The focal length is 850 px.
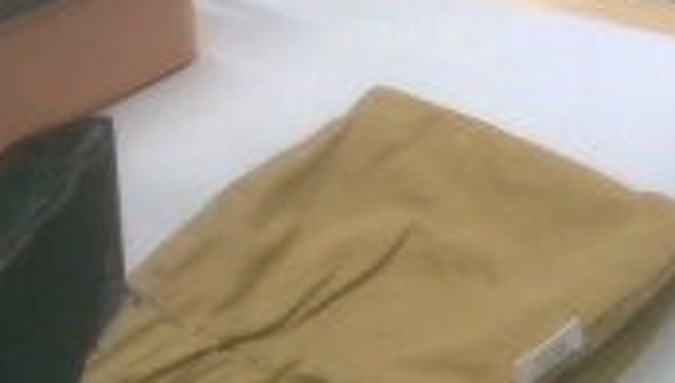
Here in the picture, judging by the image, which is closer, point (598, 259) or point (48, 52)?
point (598, 259)

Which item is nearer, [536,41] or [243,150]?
[243,150]

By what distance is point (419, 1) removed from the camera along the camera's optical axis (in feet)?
1.904

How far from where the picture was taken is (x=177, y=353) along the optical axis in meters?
0.275

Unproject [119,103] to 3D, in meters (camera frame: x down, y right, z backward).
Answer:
(-0.052, -0.127, -0.491)

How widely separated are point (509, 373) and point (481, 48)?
0.947ft

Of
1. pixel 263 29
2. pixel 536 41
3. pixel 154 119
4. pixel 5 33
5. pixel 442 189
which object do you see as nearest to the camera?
pixel 442 189

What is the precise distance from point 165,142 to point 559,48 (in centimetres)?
23.8

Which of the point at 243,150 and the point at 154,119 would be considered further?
the point at 154,119

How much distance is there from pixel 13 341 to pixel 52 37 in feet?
1.322

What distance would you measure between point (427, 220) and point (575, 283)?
0.073 metres

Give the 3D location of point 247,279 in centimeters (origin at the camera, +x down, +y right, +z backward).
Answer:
(3.1, -3.3, -31.5)

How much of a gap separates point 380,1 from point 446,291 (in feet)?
1.039

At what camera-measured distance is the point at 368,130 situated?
15.45 inches

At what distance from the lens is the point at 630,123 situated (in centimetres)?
43.0

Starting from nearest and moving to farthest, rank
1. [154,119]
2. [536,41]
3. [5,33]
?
[5,33] < [154,119] < [536,41]

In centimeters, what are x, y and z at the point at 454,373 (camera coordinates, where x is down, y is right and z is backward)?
(5.7, 3.7, -27.9)

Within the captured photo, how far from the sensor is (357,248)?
337mm

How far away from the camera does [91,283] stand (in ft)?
0.285

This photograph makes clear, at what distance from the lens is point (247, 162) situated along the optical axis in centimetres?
43.0

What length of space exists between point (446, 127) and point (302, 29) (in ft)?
0.636

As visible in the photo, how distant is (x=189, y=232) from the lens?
13.03 inches

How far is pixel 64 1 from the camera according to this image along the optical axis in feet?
1.436
